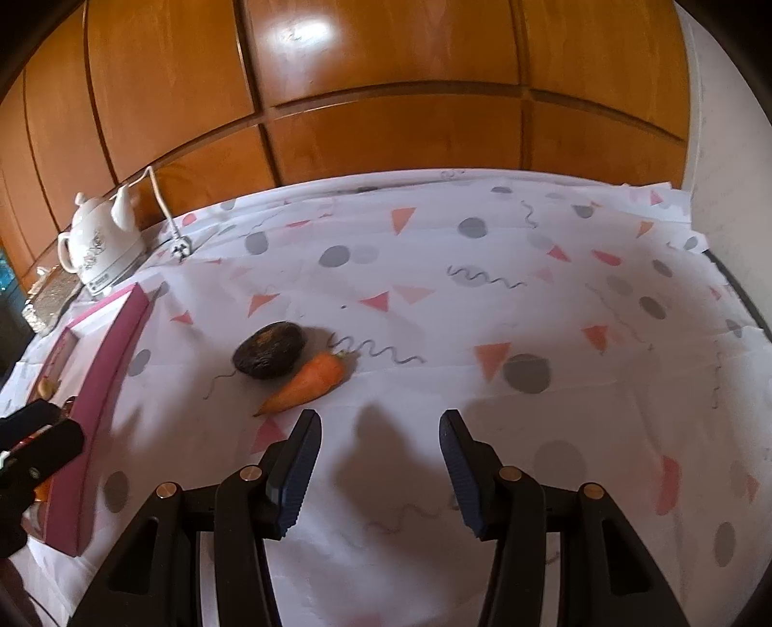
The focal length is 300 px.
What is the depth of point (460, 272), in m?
0.23
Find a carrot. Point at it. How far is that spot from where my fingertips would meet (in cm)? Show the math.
Where the fingertips would meet: at (381, 418), depth ≈ 12.9 cm
Carrot: at (306, 383), depth ≈ 15.8 cm
Ahead = object depth - fingertip depth = 15.8 - 12.9 = 2.9 cm
Right of the fingertips ≈ -4.1 cm
Down from the fingertips ≈ -1.1 cm
Distance = √(ahead² + right² + down²) = √(2.9² + (-4.1)² + (-1.1)²) = 5.1 cm
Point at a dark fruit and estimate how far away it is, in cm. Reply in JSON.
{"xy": [270, 356], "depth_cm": 16.2}
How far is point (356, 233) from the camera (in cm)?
28.7
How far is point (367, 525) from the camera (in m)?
0.11
